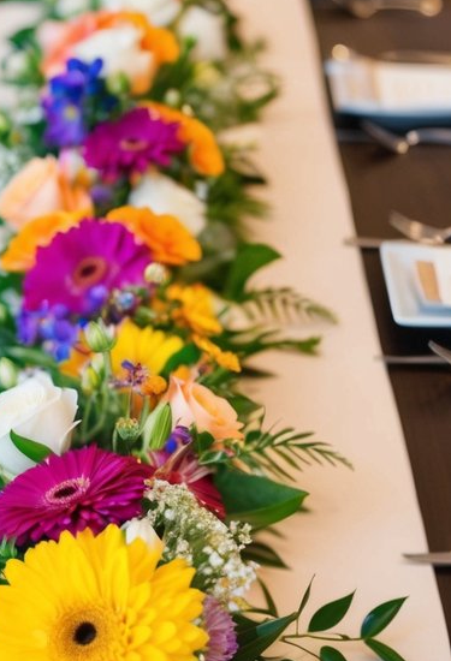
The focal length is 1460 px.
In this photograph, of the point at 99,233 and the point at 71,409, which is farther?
the point at 99,233

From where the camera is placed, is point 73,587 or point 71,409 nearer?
point 73,587

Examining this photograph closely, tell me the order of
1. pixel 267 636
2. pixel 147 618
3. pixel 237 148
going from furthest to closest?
pixel 237 148 → pixel 267 636 → pixel 147 618

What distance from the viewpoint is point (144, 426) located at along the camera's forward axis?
1.25 m

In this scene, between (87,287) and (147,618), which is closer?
(147,618)

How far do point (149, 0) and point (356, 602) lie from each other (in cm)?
116

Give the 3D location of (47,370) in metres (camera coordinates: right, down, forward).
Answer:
(-0.18, 0.04, 1.49)

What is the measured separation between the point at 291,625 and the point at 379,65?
1.51 m

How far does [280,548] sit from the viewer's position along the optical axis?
4.84 feet

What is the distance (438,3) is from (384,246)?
4.08ft

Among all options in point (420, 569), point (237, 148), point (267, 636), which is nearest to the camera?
point (267, 636)

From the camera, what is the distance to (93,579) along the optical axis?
1047 millimetres

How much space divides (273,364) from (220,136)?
0.65m

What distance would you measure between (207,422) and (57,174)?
596mm

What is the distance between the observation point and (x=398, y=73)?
2610 mm

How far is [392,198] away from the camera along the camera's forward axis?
2.26m

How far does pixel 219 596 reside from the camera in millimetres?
1171

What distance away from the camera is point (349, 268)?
2058mm

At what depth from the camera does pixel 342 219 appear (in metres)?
2.20

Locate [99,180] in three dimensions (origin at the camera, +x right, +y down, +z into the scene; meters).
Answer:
(-0.16, -0.18, 1.80)

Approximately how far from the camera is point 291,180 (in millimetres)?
2326

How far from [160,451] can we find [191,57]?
1172mm

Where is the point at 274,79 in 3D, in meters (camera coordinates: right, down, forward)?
(0.08, -0.42, 2.52)
